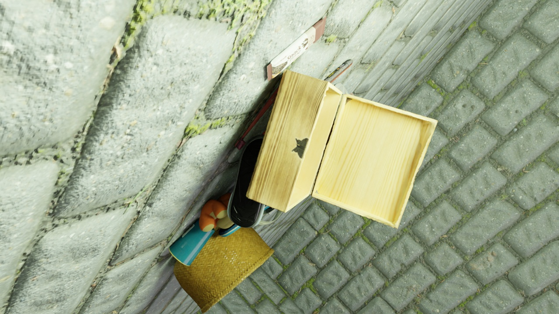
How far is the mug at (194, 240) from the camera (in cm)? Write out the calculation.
Edges: (198, 220), (172, 255)
Actual size across the view ≈ 12.5 cm
Size in the image = √((198 - 172)² + (255 - 220)²) = 44 px
Focal length ≈ 400 px
Depth = focal length · actual size / size in the image = 400 · 12.5 / 44 = 113.6 cm
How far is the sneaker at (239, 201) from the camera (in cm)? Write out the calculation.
Edges: (252, 138), (251, 226)
Actual size across the view ≈ 23.4 cm
Size in the image = √((252 - 251)² + (226 - 138)²) = 88 px
Depth = focal length · actual size / size in the image = 400 · 23.4 / 88 = 106.4 cm
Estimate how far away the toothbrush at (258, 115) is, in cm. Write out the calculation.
Edges: (278, 88), (236, 148)
Actual size across the view ≈ 16.3 cm
Size in the image = √((278 - 236)² + (148 - 88)²) = 73 px
Depth = focal length · actual size / size in the image = 400 · 16.3 / 73 = 89.3 cm
